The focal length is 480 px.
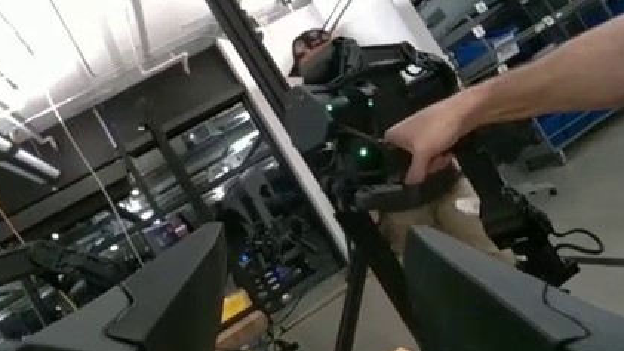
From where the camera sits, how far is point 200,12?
15.309 ft

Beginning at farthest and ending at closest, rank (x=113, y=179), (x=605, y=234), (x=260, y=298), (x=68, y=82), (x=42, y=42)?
1. (x=113, y=179)
2. (x=68, y=82)
3. (x=42, y=42)
4. (x=605, y=234)
5. (x=260, y=298)

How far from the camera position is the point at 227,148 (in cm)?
524.9

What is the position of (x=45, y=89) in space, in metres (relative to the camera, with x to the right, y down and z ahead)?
(-2.485, -0.799, 4.268)

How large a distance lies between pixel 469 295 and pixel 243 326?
1.99m

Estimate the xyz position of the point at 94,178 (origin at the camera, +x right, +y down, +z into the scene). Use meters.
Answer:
(-2.264, 0.032, 4.827)

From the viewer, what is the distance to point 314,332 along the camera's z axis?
163.02 inches

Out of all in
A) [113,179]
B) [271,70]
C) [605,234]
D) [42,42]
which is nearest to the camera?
[271,70]

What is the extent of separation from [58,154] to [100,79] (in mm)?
926

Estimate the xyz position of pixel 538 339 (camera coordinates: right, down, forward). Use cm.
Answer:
(2.9, 2.1, 6.4)

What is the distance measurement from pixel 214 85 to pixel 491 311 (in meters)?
5.53

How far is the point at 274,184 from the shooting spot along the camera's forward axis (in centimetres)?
521.8

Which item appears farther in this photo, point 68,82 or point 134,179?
point 134,179

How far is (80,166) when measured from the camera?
4.85 m

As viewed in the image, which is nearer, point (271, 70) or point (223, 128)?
point (271, 70)

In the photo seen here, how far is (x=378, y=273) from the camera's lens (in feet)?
2.50

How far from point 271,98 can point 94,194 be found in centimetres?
460.0

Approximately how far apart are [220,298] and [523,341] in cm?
5.5

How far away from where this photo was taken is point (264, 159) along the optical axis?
207.55 inches

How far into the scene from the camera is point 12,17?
323.3 centimetres

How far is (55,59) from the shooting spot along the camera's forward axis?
396.7 centimetres

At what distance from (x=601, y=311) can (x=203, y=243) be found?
6.5cm

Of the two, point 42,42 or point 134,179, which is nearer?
point 42,42
